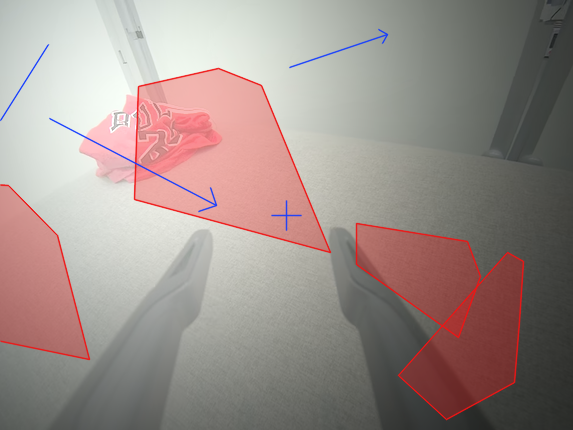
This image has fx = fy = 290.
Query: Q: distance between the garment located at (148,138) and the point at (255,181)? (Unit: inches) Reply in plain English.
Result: About 6.5 in apart.
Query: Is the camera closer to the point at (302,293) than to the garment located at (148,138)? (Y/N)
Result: Y.
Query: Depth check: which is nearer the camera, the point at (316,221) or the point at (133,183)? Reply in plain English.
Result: It looks like the point at (316,221) is nearer.
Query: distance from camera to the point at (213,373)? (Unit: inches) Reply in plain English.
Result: It's about 7.8 in away.
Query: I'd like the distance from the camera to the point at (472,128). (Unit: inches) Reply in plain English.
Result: Maybe 24.7 in.
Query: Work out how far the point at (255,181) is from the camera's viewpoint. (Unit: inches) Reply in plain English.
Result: Depth: 14.1 in.
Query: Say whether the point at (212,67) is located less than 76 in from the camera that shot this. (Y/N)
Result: Y.
